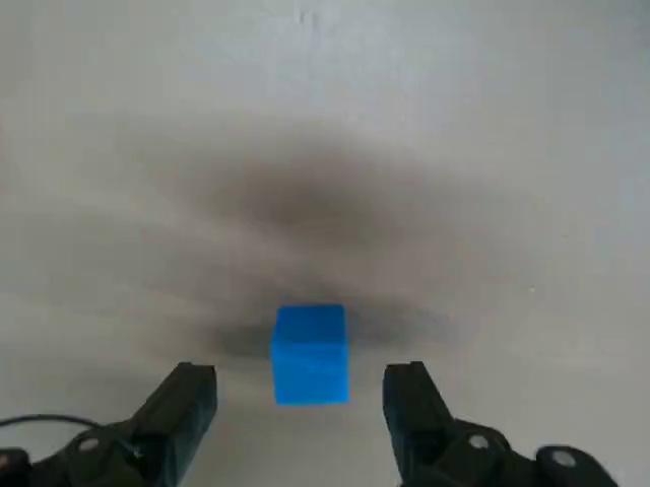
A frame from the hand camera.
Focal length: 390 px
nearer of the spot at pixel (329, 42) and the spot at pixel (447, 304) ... the spot at pixel (329, 42)
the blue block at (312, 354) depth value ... 6.9 inches
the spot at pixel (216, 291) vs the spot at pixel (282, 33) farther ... the spot at pixel (216, 291)
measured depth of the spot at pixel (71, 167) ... 7.1 inches
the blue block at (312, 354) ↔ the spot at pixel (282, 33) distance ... 5.4 inches
